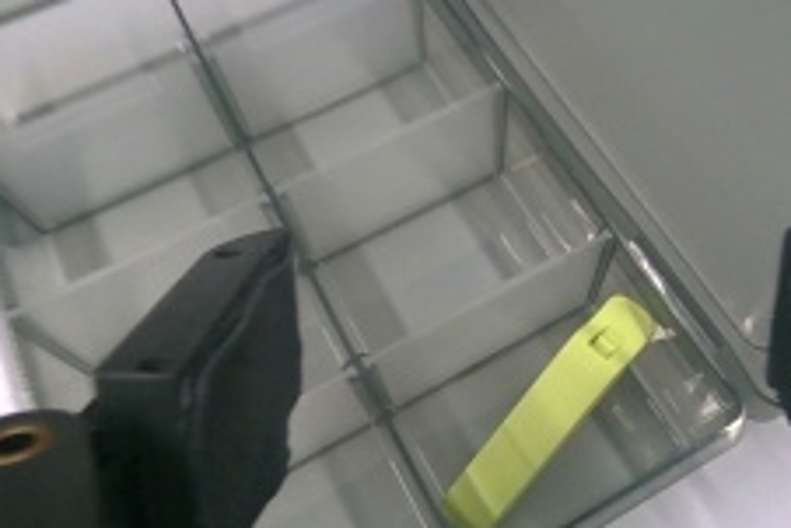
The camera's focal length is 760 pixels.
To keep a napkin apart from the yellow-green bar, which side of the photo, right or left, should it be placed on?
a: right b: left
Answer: b
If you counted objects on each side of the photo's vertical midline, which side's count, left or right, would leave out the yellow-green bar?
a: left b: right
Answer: a
